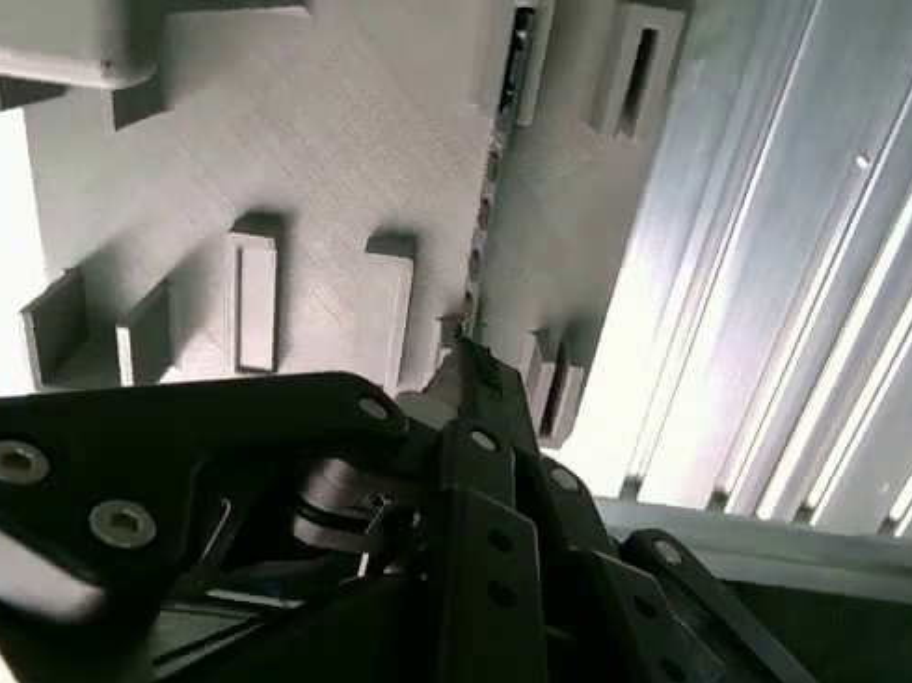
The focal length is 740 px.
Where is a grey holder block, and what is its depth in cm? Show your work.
Location: (644, 32)
Edges: (603, 61), (670, 76)
Apparent span = √((670 − 603)² + (76 − 61)²) = 69 px
Physical span ≈ 2.0 cm
Distance = focal length × physical span ÷ apparent span = 740 × 2.0 ÷ 69 = 21.4 cm
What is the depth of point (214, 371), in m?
0.290
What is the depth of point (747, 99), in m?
0.237
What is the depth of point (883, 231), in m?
0.258
